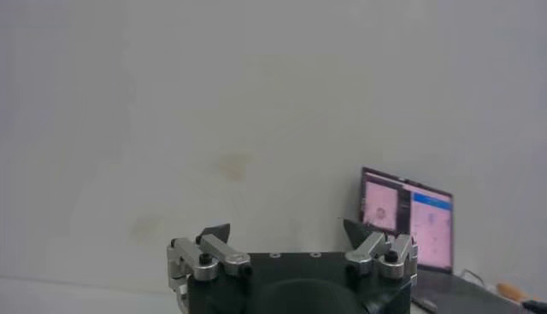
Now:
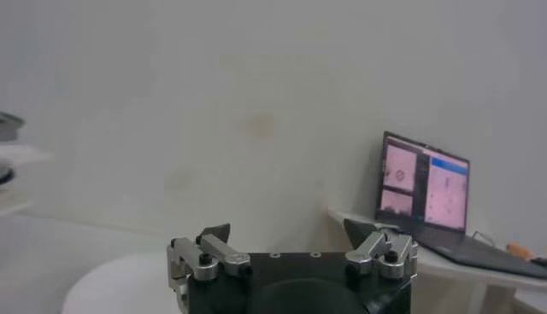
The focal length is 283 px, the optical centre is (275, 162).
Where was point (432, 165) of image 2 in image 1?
[413, 201]
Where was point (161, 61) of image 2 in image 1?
[122, 101]
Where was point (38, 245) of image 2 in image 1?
out of view
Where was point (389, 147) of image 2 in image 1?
[368, 183]
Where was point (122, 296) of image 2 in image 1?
out of view
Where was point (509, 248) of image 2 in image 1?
[500, 288]
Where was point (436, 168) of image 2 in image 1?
[418, 204]
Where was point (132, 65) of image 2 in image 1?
[90, 105]
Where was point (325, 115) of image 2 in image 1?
[299, 153]
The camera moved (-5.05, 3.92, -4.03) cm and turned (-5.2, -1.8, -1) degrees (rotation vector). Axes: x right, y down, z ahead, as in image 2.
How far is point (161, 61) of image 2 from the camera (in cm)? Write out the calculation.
In image 1: (122, 101)
Lens distortion: small
Corrected for the turn = (122, 101) rotated by (5.2, 1.8, 1) degrees = (131, 72)
Shift in x = 131 - 161 = -30 px
Pixels from centre = 131 - 275 = -144 px
Depth = (focal length · move right - pixels from centre · move ahead) / shift = (283 · (-5.05) - (-144) · (-4.03)) / (-30) = (-1429.15 - 580.32) / (-30) = -2009.47 / (-30) = 67.0 cm
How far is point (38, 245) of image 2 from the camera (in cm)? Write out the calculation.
In image 1: out of view, so can't triangulate
Depth ≈ 49.3 cm
